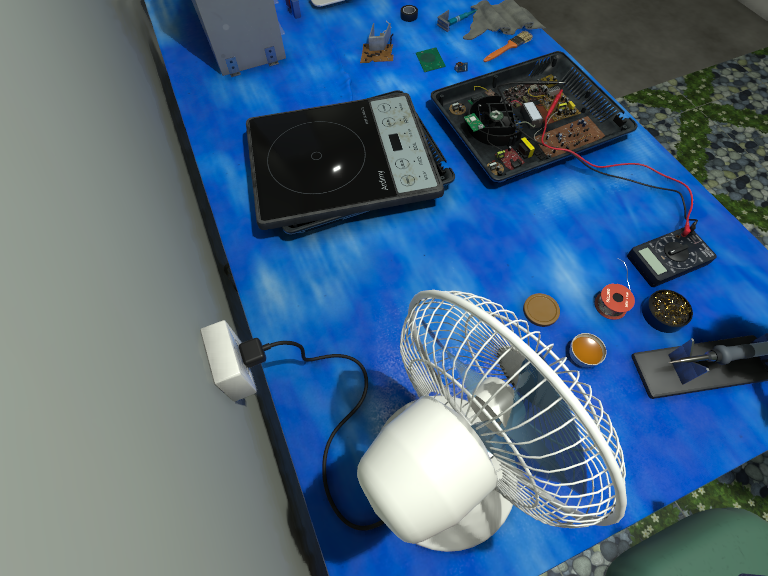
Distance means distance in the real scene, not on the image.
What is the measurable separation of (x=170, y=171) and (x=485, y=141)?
2.067ft

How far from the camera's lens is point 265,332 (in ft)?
2.574

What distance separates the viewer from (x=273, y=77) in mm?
1105

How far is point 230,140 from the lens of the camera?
1006 millimetres

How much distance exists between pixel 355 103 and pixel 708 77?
2119 millimetres

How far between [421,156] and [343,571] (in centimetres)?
70.2

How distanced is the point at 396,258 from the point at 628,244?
0.432m

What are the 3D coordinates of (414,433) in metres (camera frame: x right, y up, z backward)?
(0.026, -0.125, -0.398)

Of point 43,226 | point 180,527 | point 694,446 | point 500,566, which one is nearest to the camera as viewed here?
point 43,226

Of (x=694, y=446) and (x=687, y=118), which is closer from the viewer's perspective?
(x=694, y=446)

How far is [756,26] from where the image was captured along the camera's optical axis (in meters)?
2.393

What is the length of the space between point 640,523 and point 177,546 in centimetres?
139.9

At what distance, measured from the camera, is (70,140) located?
0.407 meters

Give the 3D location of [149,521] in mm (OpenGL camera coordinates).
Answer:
(-145, -145, -287)

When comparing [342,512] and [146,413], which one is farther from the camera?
[342,512]

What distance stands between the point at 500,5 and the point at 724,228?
2.619 ft

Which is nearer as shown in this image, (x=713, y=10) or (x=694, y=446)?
(x=694, y=446)

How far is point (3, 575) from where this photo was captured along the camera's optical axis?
16.7cm

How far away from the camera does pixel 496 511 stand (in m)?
0.630

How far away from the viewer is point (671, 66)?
2250mm

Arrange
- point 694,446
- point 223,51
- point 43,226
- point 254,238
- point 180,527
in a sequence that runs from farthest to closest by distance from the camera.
point 223,51
point 254,238
point 694,446
point 180,527
point 43,226

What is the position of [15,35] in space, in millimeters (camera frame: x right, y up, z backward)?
(-298, 204, -375)

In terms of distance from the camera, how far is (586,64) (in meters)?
2.267
